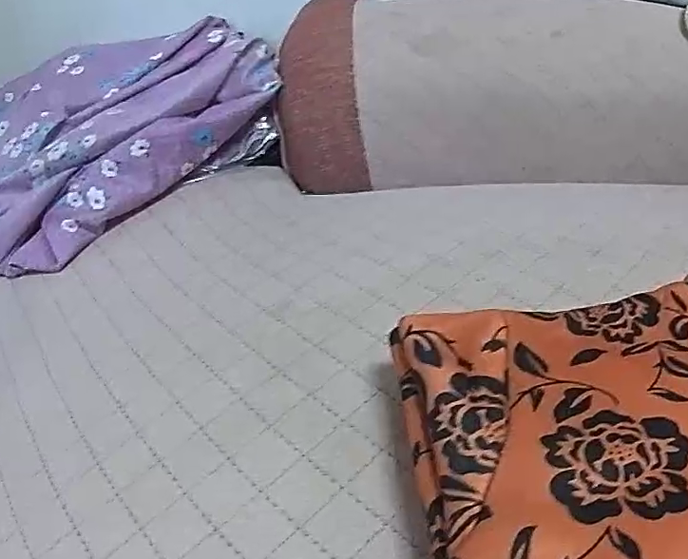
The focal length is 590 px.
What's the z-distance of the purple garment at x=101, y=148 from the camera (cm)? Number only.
62.2

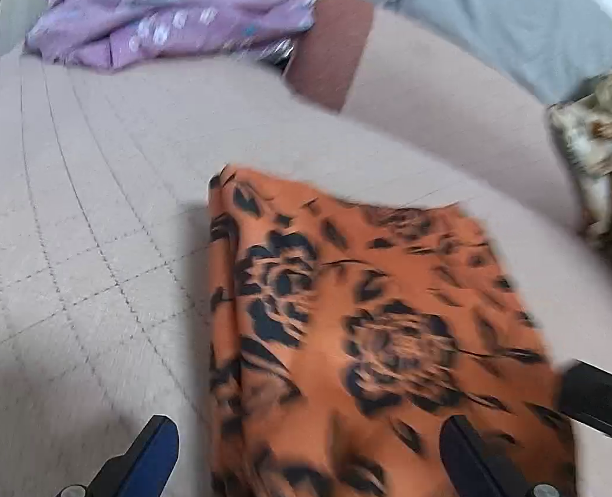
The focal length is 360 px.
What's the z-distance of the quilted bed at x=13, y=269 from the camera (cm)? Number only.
16.6

